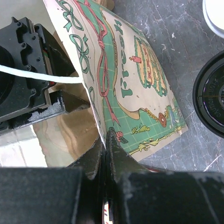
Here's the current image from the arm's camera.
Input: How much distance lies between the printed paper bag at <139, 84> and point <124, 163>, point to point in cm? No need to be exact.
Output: Estimated: 15 cm.
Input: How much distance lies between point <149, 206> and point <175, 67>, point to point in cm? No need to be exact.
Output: Estimated: 32 cm.
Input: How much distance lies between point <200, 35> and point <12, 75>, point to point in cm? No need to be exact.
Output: Estimated: 27 cm.
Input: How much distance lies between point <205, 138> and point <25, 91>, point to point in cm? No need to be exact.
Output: Estimated: 28 cm.
